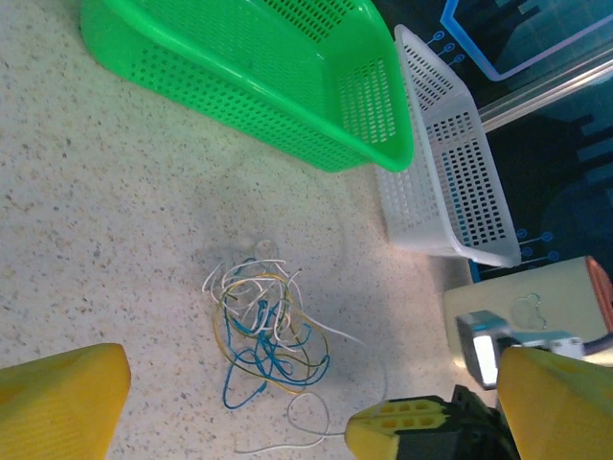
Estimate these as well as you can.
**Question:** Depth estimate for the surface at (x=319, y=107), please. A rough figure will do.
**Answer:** 50cm.

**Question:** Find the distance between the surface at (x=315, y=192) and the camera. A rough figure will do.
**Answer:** 45cm.

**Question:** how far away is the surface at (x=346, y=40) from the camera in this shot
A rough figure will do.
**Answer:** 52cm.

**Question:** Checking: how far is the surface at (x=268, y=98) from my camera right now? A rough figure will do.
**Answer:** 29cm.

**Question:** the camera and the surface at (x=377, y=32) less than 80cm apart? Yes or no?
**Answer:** Yes.

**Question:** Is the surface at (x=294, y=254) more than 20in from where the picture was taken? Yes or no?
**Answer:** No.

